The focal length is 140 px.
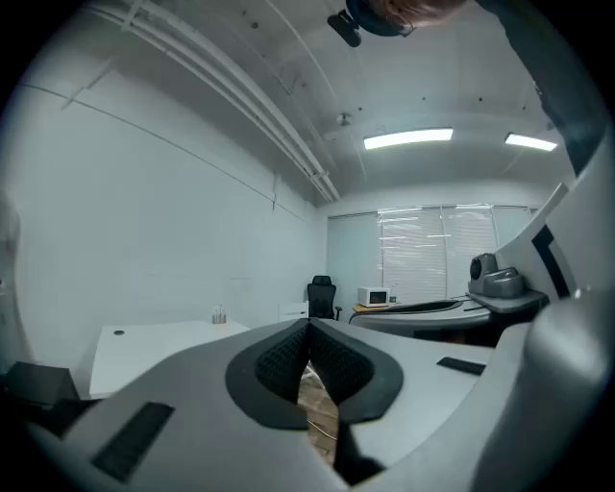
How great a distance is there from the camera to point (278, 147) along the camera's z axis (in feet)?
6.805

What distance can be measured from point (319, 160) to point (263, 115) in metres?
1.731

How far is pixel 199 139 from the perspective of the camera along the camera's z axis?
99.5 centimetres

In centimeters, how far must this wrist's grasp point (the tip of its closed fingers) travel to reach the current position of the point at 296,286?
238.2

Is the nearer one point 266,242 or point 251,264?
point 251,264

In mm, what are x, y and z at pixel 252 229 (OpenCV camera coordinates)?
(-652, -216, 1635)

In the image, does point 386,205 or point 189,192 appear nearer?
point 189,192

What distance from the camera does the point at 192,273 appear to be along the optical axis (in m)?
1.028

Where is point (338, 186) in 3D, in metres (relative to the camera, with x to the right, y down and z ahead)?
(0.680, -1.335, 3.010)

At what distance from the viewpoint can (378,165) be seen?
8.704 feet

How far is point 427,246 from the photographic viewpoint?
2096 millimetres

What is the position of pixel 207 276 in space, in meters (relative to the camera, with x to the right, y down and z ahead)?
(-0.904, 0.259, 1.141)

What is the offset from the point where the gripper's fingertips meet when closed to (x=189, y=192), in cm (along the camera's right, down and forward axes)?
(-101.4, -52.3, 88.6)

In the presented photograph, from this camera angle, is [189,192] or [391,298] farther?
[391,298]

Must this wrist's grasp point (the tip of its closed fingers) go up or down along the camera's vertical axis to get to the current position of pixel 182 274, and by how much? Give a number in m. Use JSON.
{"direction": "down", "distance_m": 0.163}

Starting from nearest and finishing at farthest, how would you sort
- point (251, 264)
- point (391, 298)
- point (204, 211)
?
point (204, 211)
point (251, 264)
point (391, 298)

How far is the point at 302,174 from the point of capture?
8.920 ft

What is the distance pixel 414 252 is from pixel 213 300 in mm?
2936

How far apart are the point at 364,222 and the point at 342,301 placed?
5.165 feet

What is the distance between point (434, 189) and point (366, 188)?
134.1cm

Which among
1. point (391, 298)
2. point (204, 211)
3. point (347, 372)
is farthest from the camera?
point (391, 298)

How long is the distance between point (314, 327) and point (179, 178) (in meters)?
1.477

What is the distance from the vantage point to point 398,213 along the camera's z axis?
7.853 ft

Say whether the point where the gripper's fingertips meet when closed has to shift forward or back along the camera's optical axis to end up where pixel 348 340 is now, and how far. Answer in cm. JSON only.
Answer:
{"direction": "back", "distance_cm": 3.9}

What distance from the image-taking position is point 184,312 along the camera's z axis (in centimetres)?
91.6

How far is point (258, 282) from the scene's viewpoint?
167.9 cm

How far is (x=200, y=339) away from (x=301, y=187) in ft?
8.876
